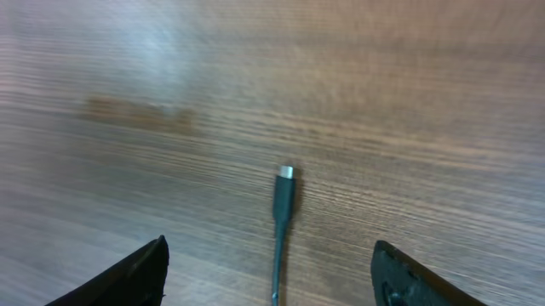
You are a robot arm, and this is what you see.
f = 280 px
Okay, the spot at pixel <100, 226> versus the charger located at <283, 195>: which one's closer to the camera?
the charger located at <283, 195>
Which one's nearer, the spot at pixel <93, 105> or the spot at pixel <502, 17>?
the spot at pixel <502, 17>
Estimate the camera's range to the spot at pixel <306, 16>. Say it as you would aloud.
fifteen centimetres
